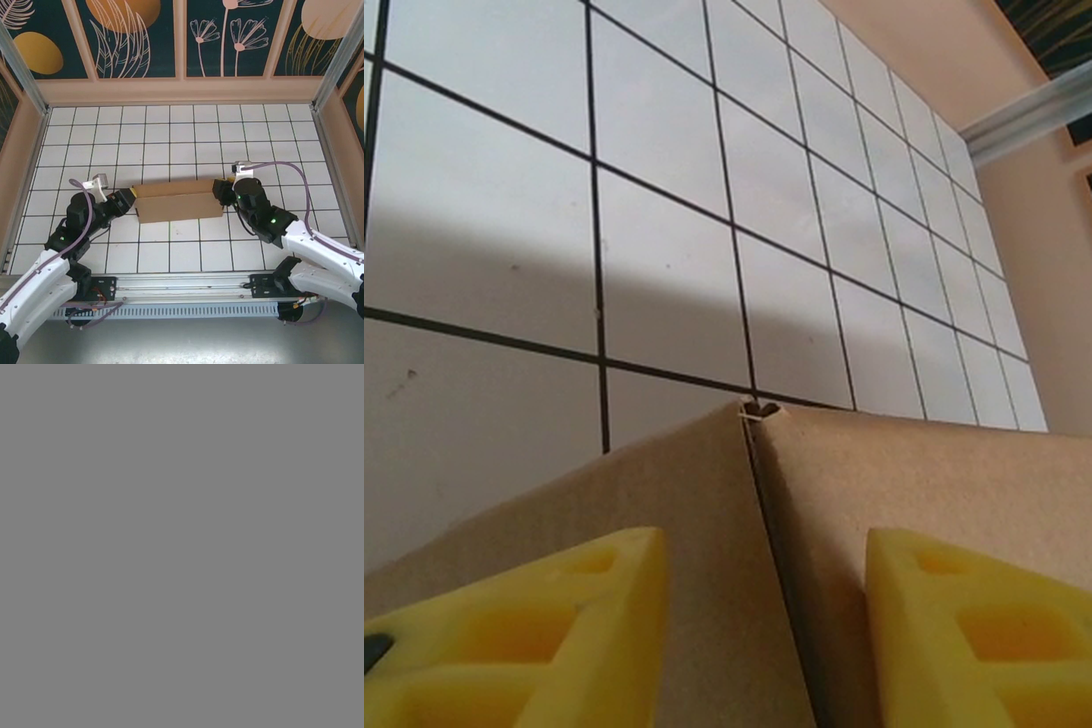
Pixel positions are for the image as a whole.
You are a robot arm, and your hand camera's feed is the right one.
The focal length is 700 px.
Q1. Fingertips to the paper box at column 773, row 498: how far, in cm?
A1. 0.8 centimetres away.

